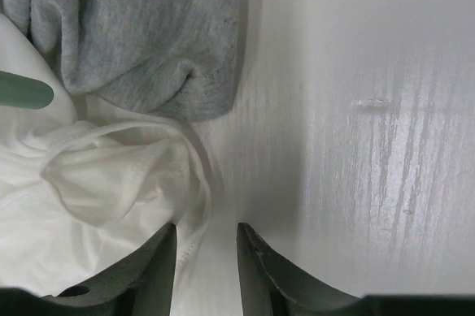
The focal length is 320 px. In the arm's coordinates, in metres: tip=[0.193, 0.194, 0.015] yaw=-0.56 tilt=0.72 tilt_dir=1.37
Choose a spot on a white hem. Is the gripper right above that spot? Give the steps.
White hem: at (190, 233)
Where the gripper would land: (209, 227)
Error right in the picture ~ -0.010 m
Error up in the picture ~ -0.004 m
Picture right, in the arm's axes = (cos(yaw), sin(yaw)) = (cos(-0.56), sin(-0.56)) = (0.847, -0.531)
Picture up, in the arm's axes = (-sin(yaw), cos(yaw)) = (0.531, 0.847)
Move = error right * picture right + error up * picture up = -0.010 * (0.847, -0.531) + (-0.004) * (0.531, 0.847) = (-0.011, 0.002) m
Target = tip + move = (0.193, 0.194) + (-0.011, 0.002) = (0.182, 0.196) m
Distance to move = sqrt((-0.011)**2 + 0.002**2) = 0.011 m
Lined up (within 0.02 m)? 0.011 < 0.02, so yes
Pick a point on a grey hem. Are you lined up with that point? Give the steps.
Grey hem: at (150, 46)
Where the gripper would land: (209, 227)
Error right in the picture ~ -0.019 m
Error up in the picture ~ 0.079 m
Picture right, in the arm's axes = (cos(yaw), sin(yaw)) = (cos(-0.56), sin(-0.56)) = (0.847, -0.531)
Picture up, in the arm's axes = (-sin(yaw), cos(yaw)) = (0.531, 0.847)
Move = error right * picture right + error up * picture up = -0.019 * (0.847, -0.531) + 0.079 * (0.531, 0.847) = (0.026, 0.077) m
Target = tip + move = (0.193, 0.194) + (0.026, 0.077) = (0.219, 0.271) m
Distance to move = sqrt(0.026**2 + 0.077**2) = 0.081 m
Lined up (within 0.02 m)? 0.081 >= 0.02, so no
